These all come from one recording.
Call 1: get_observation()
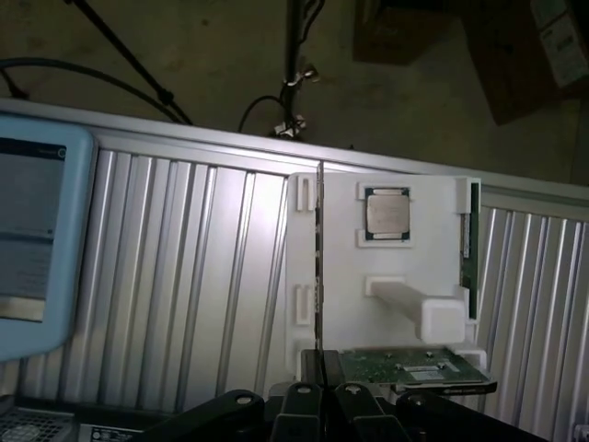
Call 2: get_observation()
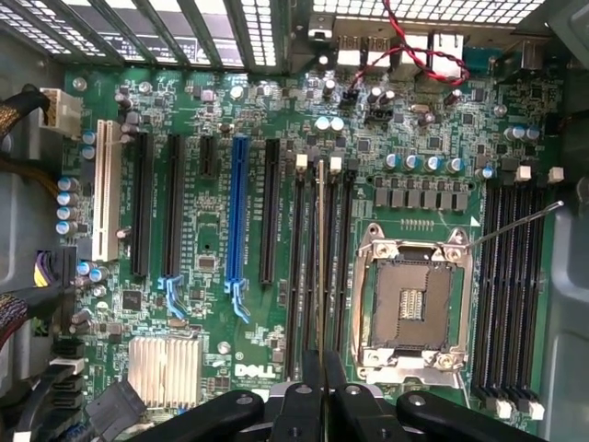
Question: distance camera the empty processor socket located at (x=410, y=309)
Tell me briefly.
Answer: The camera is 23.8 centimeters from the empty processor socket located at (x=410, y=309).

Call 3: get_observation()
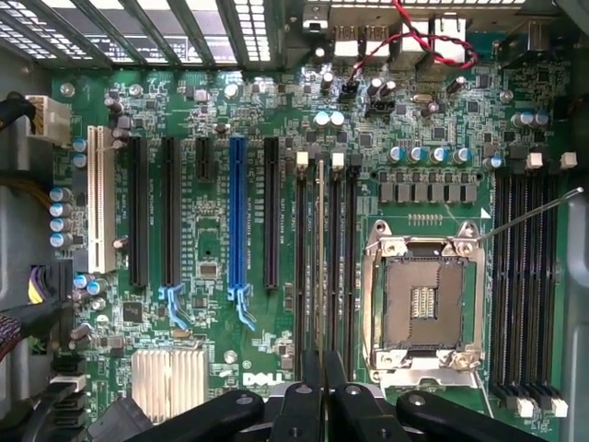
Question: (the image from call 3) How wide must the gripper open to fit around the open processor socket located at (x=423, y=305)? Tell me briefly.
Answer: I'd estimate 7.7 centimeters.

